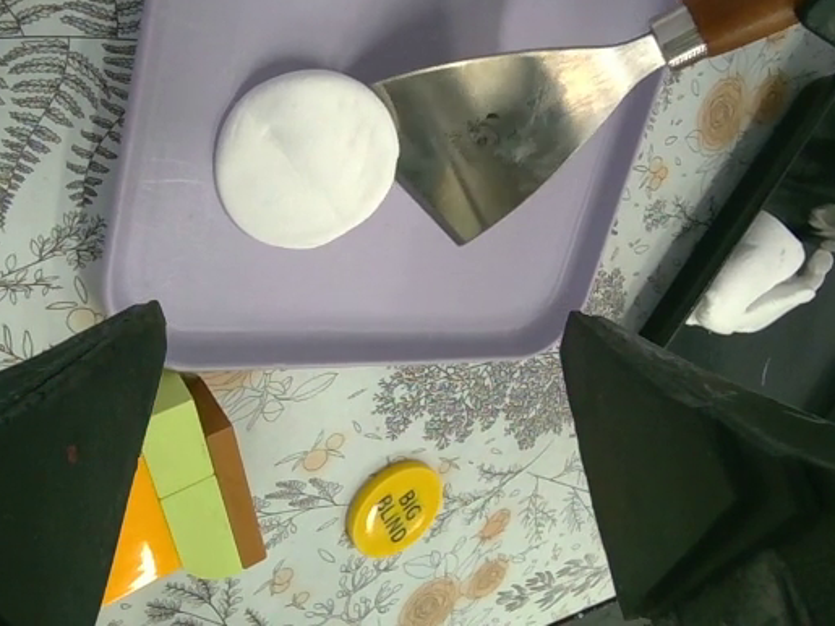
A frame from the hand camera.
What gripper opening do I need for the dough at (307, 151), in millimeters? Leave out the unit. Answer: 64
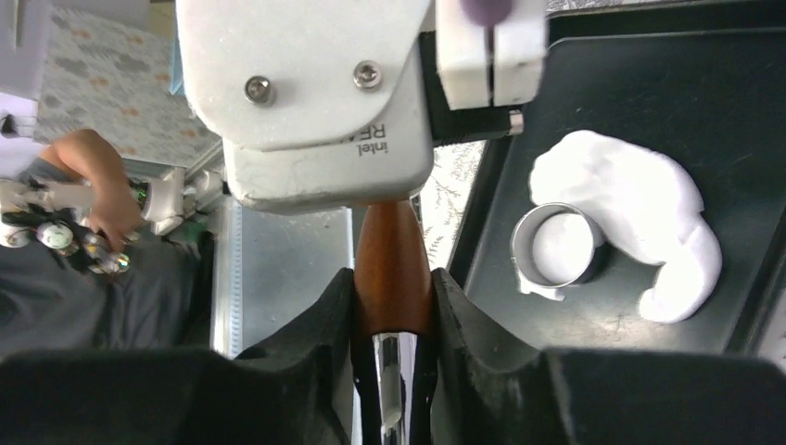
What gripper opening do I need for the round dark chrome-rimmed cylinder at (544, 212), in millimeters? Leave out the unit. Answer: 76
